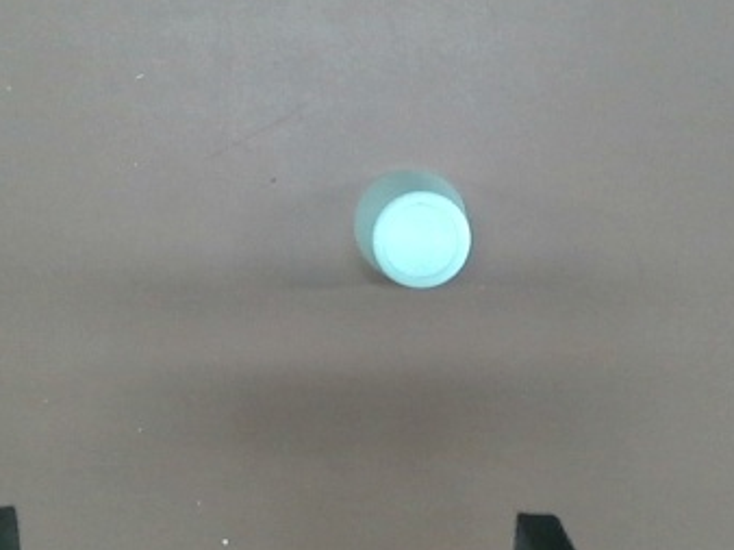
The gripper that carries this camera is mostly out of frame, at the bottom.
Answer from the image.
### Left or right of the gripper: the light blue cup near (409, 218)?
Right

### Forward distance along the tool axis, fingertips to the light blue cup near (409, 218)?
About 31.7 centimetres

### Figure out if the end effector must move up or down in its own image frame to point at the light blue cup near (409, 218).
Up

